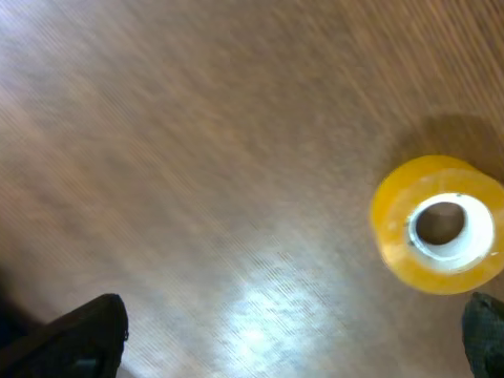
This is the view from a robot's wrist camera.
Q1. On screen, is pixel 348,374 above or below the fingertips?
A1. below

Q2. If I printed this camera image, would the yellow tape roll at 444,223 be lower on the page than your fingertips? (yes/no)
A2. no

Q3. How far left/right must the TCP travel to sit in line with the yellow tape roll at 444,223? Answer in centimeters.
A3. 6.7 right

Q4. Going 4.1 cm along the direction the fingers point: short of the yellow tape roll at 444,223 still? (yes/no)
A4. yes

